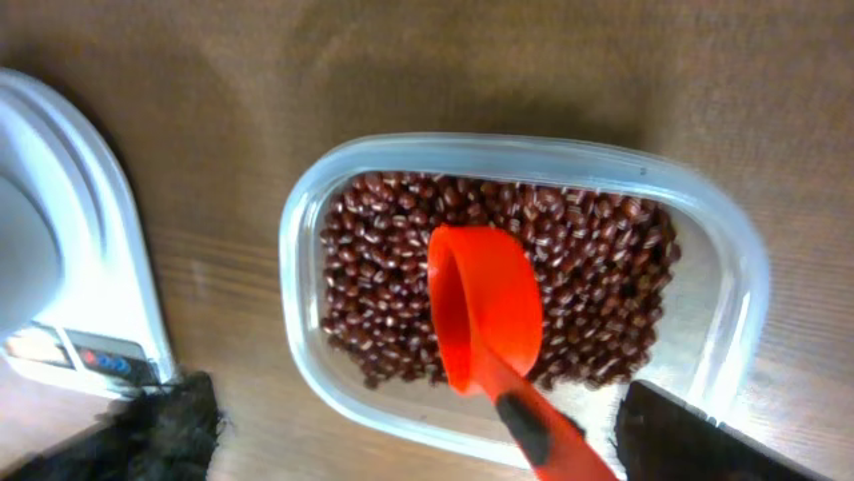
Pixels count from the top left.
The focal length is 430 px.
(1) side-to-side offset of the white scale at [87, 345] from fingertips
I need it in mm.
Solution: left: 233 millimeters
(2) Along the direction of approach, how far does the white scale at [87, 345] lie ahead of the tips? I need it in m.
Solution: ~0.166 meters
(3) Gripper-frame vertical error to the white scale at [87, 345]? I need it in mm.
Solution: down: 118 millimeters
